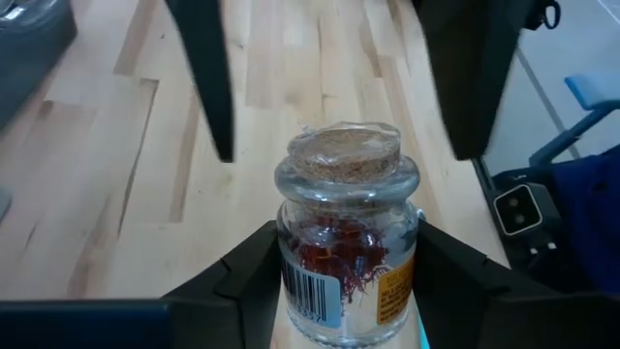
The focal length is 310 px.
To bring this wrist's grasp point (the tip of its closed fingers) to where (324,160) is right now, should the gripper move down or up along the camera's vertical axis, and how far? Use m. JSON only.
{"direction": "up", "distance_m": 0.023}

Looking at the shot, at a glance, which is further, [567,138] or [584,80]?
[567,138]

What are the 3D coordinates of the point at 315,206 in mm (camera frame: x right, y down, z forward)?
(1, 7, 74)

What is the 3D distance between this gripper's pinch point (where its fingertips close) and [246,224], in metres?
0.175

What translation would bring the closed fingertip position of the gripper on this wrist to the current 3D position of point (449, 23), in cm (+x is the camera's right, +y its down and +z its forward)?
(3.8, -7.3, 0.0)

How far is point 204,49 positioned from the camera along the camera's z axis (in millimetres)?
76

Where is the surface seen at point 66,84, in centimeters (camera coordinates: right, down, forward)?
(-23.1, -8.7, 29.1)

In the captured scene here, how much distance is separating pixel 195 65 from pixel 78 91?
0.955ft

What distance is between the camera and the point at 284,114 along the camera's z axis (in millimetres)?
343

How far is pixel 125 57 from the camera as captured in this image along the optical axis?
32.4cm

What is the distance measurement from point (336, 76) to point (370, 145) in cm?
34.5

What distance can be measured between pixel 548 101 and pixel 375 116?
2318 millimetres

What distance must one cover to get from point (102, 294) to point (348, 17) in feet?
1.510

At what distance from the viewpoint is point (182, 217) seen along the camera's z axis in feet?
0.847

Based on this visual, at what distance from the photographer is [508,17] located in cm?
8.9

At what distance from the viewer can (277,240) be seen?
0.295ft

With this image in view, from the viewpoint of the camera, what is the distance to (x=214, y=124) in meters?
0.079

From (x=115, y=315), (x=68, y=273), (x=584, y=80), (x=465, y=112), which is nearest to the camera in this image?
(x=115, y=315)

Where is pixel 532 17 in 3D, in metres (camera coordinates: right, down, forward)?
(0.426, -0.310, 0.602)

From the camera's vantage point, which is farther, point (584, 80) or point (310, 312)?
point (584, 80)

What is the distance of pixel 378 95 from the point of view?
40.1 cm

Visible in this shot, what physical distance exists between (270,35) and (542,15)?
1.819 feet

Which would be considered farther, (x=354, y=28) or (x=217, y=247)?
(x=354, y=28)

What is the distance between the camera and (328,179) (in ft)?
0.239

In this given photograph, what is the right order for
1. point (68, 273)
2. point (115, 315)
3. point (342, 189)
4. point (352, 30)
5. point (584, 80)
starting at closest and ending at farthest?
point (115, 315) < point (342, 189) < point (68, 273) < point (352, 30) < point (584, 80)

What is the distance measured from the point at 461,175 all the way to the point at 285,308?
0.253 m

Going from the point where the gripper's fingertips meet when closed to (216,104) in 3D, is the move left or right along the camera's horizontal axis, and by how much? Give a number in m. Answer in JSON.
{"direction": "left", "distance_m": 0.034}
